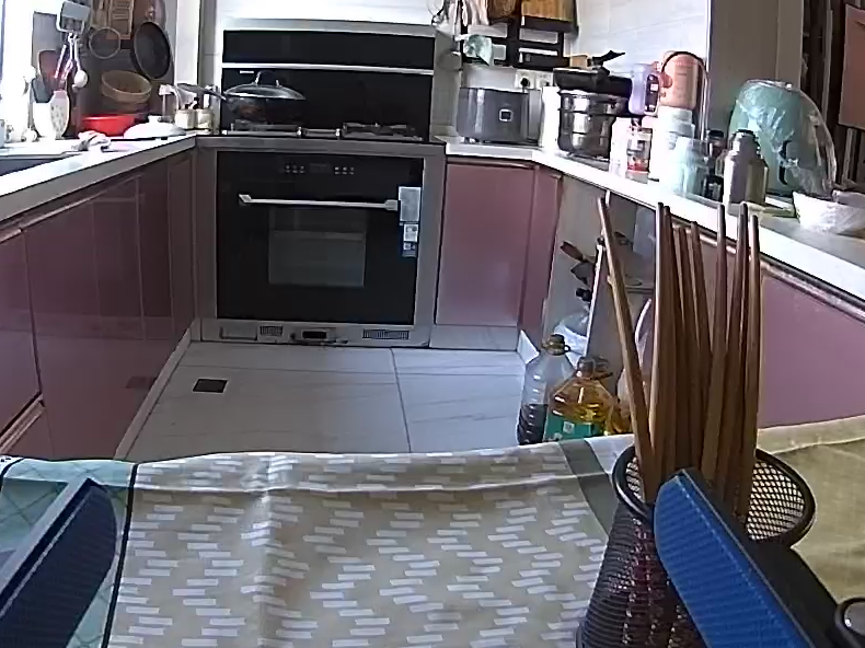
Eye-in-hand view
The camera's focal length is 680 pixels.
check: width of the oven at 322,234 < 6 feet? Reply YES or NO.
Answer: YES
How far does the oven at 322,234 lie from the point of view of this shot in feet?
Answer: 8.1
